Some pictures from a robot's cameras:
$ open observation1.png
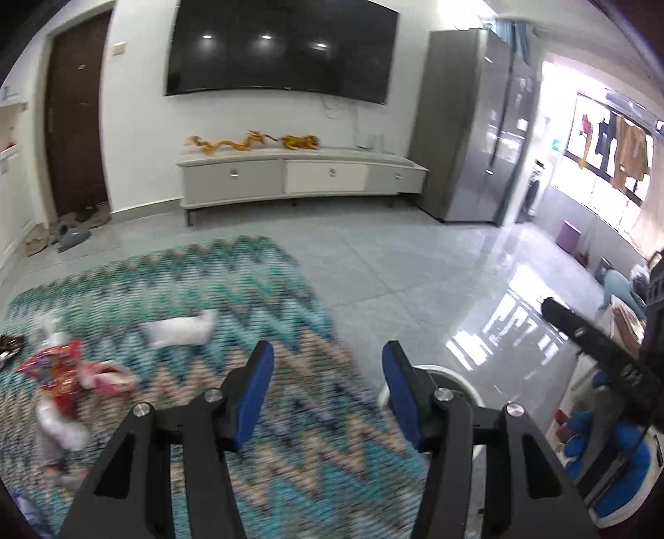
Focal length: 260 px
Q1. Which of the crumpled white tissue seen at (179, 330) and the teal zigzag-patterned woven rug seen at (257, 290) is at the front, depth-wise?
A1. crumpled white tissue

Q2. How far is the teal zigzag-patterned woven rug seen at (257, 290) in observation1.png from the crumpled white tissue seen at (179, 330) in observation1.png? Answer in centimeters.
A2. 12.4

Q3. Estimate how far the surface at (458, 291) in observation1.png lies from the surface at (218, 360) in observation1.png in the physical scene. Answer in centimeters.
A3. 126.5

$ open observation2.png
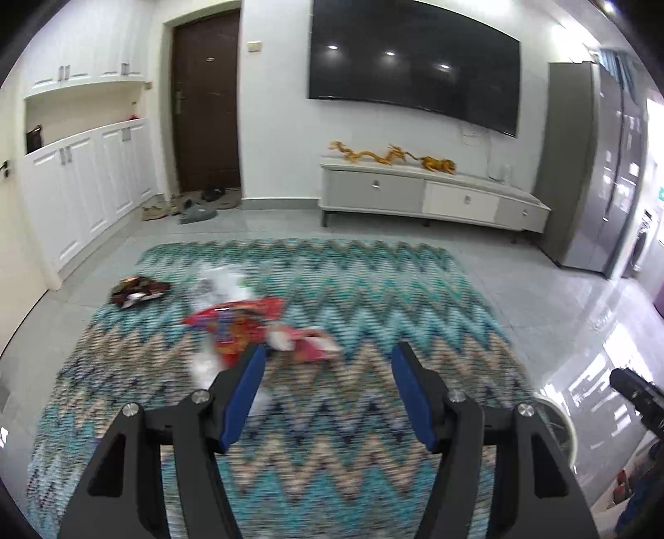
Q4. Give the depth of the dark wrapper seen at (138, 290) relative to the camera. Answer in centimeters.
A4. 28.8

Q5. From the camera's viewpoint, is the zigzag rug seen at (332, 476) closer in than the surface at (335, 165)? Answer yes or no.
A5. Yes.

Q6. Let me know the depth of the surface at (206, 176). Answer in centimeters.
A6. 223.1

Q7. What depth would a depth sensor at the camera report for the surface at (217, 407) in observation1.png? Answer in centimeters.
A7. 6.8

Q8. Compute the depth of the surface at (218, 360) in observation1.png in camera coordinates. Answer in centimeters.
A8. 23.8

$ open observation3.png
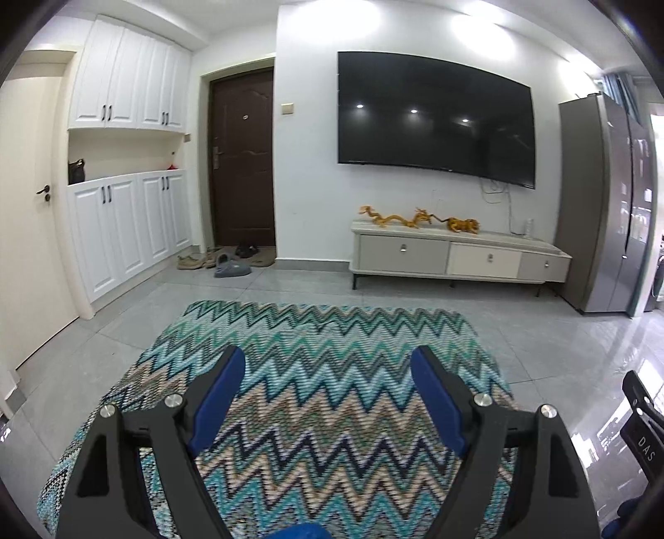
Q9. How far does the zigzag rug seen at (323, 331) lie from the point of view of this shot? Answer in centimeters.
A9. 43.4

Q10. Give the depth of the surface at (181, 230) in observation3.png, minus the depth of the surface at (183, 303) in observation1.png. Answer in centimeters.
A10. 199.3

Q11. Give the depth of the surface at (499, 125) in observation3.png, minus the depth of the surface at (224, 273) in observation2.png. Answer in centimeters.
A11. 99.0

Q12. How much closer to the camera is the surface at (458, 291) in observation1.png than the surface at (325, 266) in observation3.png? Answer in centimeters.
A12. 74.8

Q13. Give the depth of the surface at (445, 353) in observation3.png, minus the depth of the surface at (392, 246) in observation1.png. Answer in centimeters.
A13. -110.8

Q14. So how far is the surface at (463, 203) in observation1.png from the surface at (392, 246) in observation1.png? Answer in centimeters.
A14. 92.8

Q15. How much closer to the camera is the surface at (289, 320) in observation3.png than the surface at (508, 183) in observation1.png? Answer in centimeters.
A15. 146.7

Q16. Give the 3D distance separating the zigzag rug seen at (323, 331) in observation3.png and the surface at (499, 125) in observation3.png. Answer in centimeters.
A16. 195.4

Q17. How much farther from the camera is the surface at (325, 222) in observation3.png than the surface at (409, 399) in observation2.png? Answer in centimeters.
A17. 176.3

